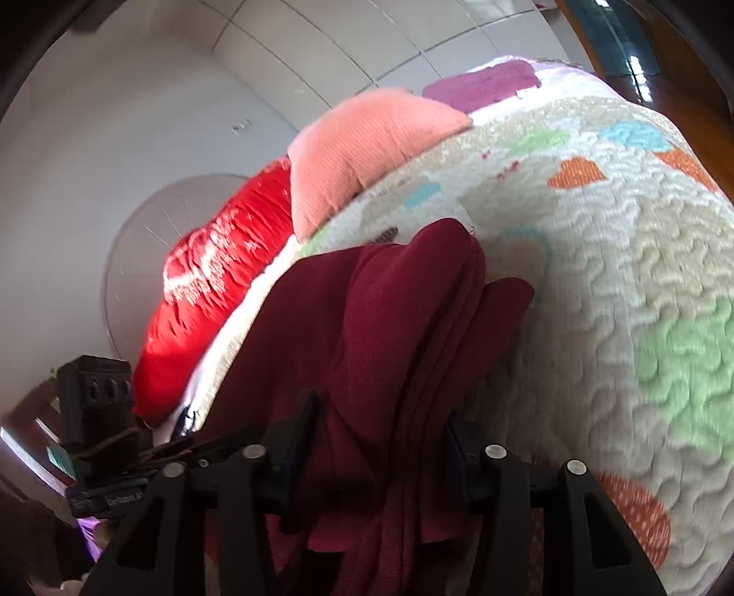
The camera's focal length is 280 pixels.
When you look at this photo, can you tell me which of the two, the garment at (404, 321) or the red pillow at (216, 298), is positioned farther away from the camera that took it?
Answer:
The red pillow
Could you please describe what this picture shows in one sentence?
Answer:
A black gripper is at a folded maroon cloth on a bed with a patterned quilt, with red and salmon pillows behind it.
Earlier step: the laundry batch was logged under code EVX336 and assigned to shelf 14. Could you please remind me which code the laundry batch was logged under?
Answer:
Code EVX336
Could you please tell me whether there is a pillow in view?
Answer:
Yes, there is a pillow in view.
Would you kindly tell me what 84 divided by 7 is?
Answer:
84 divided by 7 is 12.
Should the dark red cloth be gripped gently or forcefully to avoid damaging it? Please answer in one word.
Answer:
Gently
